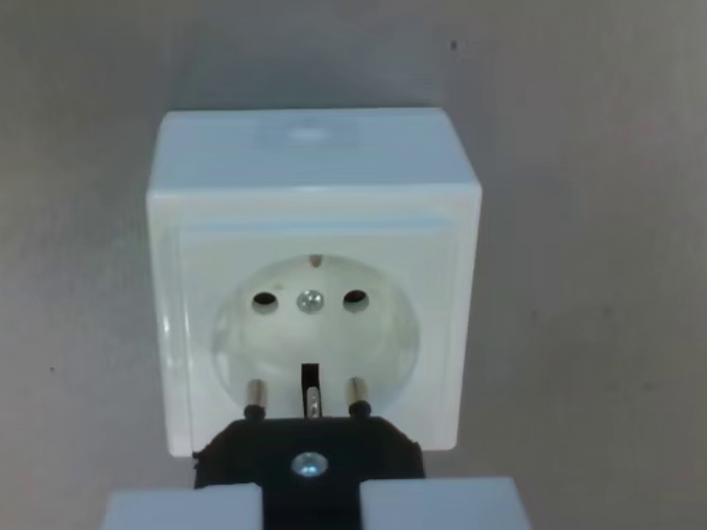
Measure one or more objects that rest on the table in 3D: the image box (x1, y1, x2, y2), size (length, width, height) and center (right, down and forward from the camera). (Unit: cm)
- white power socket: [147, 109, 481, 457], [6.0, 5.9, 5.2], [-1.0, 0.1, 18.4] cm

